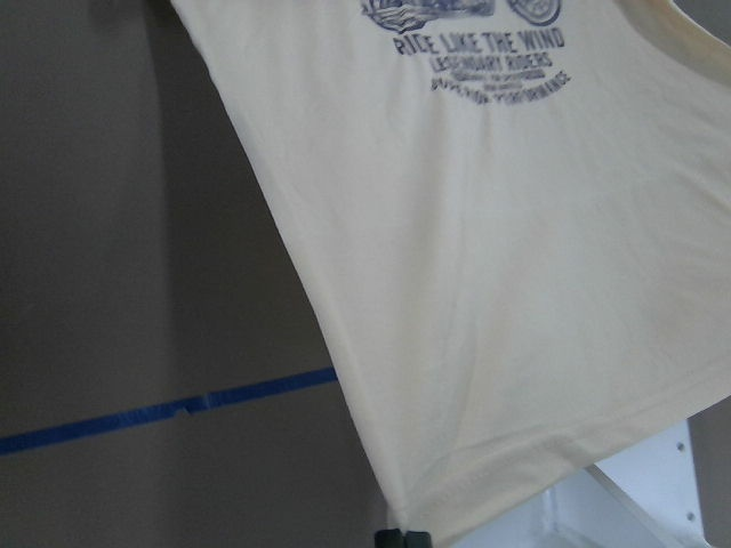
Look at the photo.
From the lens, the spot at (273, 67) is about 303 millimetres away.
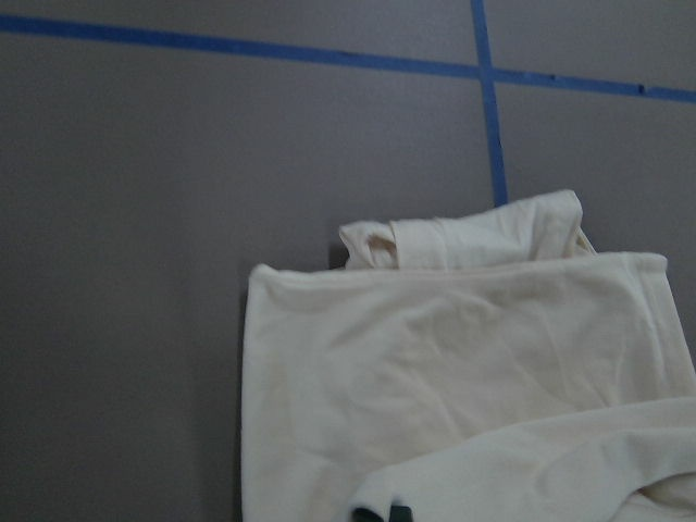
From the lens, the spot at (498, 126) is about 338 millimetres away.
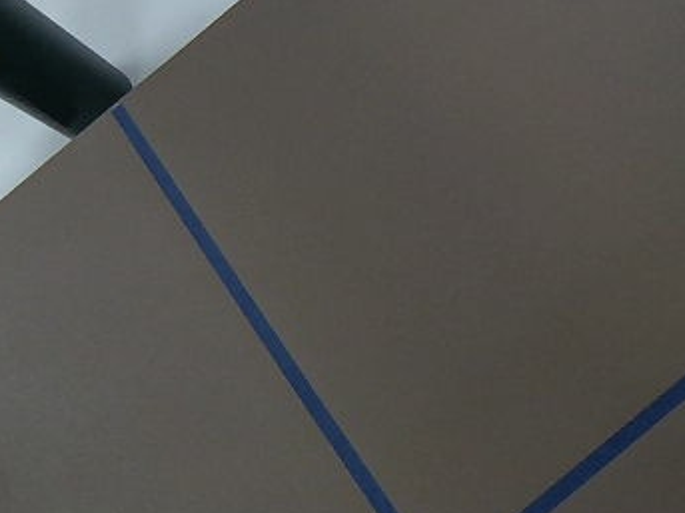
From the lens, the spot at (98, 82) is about 777 millimetres away.
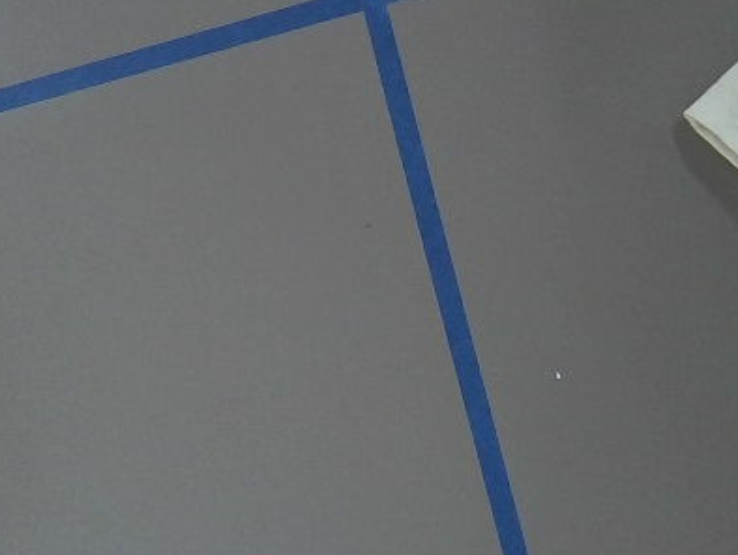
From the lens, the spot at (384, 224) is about 369 millimetres away.
